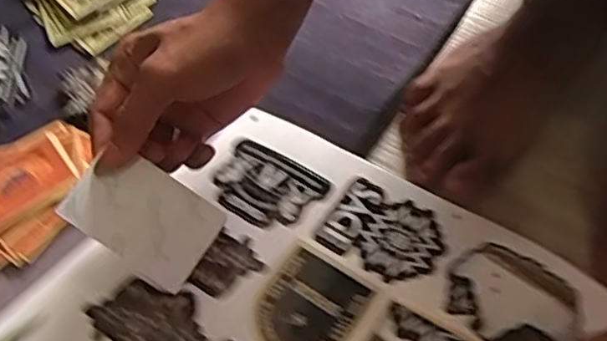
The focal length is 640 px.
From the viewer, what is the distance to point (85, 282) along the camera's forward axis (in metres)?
0.40

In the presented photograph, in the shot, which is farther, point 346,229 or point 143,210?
point 346,229

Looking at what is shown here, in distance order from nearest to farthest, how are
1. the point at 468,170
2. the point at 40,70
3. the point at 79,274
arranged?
1. the point at 79,274
2. the point at 468,170
3. the point at 40,70

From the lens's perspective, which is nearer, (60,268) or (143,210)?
(143,210)

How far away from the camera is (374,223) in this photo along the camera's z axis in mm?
416

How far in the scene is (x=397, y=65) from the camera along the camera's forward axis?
20.46 inches

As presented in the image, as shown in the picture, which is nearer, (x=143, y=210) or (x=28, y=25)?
(x=143, y=210)

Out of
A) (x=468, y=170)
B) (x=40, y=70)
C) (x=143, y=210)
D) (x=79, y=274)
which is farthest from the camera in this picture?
(x=40, y=70)

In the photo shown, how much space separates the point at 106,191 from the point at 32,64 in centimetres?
23.3

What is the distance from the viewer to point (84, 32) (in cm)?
53.9

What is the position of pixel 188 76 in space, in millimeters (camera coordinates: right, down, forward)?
(-64, -52, 349)

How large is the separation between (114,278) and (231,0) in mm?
187

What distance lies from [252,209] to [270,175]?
2.9 centimetres

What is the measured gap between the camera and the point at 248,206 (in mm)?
424

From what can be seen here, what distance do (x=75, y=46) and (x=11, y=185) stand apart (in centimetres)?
14.3

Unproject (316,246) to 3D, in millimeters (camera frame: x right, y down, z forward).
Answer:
(8, 49, 410)

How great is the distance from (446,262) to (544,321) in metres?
0.07

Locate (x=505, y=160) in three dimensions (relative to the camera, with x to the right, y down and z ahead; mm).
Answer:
(145, -7, 461)

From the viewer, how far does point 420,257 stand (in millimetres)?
401

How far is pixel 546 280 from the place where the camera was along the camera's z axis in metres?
0.39

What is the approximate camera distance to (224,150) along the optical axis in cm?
45.6

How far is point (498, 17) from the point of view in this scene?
0.54 meters

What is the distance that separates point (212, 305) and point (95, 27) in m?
0.29
